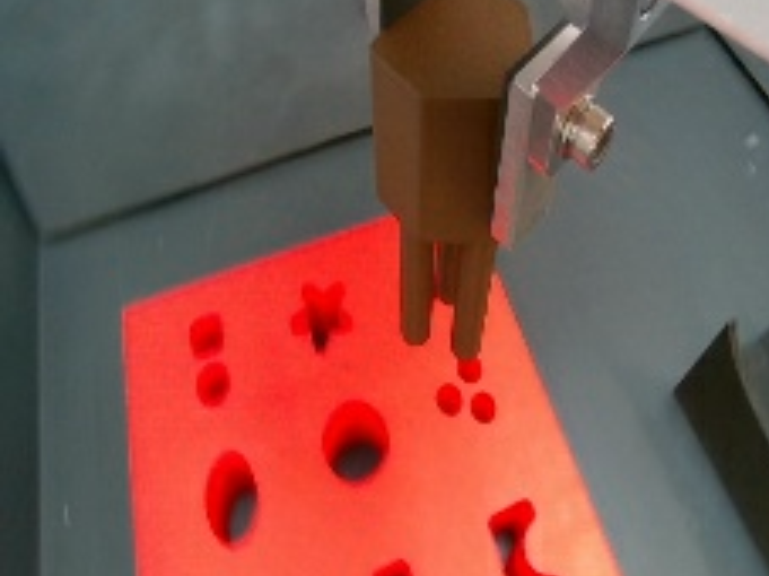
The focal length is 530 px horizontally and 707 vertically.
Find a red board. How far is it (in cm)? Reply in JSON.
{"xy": [421, 520], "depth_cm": 27.7}
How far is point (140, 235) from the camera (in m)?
0.40
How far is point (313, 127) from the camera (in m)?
0.44
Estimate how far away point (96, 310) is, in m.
0.37
